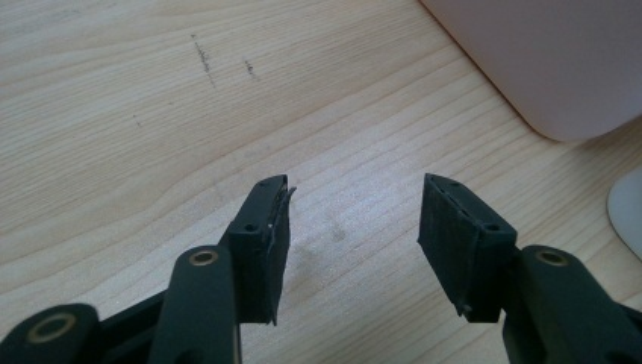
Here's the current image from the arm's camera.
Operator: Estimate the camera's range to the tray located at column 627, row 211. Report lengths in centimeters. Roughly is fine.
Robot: 14 cm
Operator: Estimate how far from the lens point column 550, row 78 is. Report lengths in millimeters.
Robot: 142 mm
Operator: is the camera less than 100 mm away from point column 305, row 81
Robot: No
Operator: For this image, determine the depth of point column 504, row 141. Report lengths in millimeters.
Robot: 160 mm
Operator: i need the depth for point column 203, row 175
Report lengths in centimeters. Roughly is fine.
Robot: 15 cm
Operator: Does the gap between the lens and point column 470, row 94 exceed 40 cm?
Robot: No
